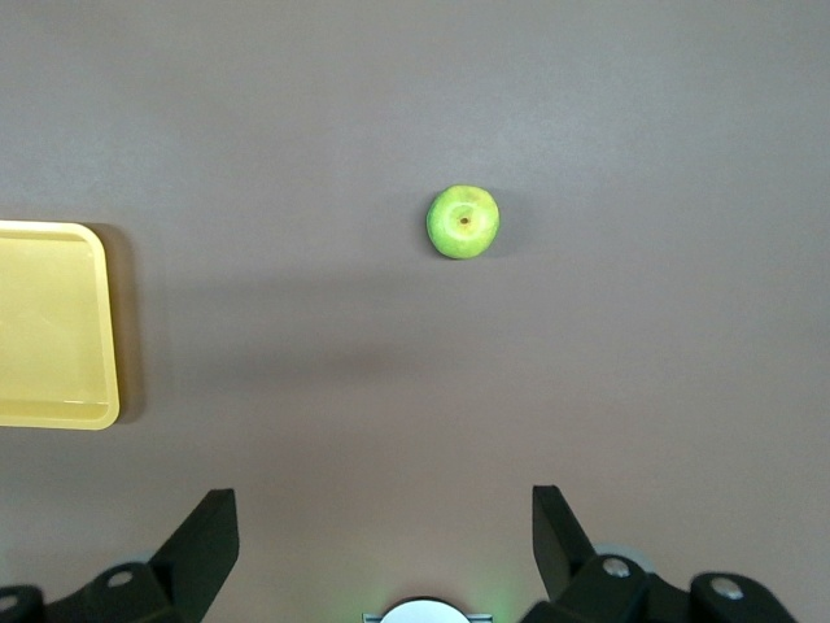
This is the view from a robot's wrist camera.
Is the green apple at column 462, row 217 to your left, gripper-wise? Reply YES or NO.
NO

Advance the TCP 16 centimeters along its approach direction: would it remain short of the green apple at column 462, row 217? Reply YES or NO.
YES

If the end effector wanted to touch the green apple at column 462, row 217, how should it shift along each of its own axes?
right: 6.1 centimeters, up: 11.8 centimeters and forward: 38.0 centimeters

